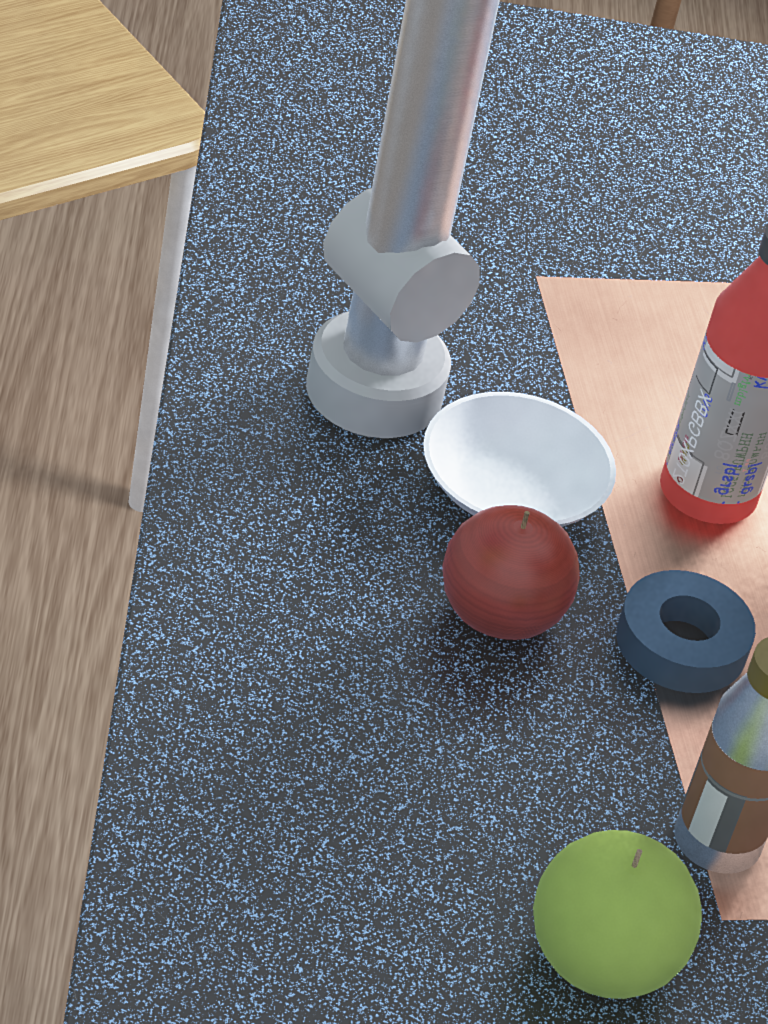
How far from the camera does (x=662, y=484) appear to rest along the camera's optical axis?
1467mm

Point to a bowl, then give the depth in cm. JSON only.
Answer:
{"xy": [519, 456], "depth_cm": 146.3}

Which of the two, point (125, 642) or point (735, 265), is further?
point (735, 265)

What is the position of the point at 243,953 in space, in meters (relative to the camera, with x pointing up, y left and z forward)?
(-0.197, 0.063, 1.198)

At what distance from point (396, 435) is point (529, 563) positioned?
0.163 meters

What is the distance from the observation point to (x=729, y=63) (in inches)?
70.39

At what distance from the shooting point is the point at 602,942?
1169 millimetres

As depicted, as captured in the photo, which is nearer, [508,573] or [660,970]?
[660,970]

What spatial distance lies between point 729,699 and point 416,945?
181 millimetres

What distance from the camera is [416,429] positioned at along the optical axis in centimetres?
146.2

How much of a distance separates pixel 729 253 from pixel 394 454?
0.301 metres

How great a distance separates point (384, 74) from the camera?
1.714 metres

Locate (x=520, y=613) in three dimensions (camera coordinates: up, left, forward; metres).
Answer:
(-0.050, -0.068, 1.328)

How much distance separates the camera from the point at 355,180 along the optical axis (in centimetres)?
162.7

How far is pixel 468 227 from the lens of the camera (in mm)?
1612

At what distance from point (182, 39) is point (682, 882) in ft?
7.429

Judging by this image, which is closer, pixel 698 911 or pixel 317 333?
pixel 698 911

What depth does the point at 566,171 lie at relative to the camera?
1.669 metres
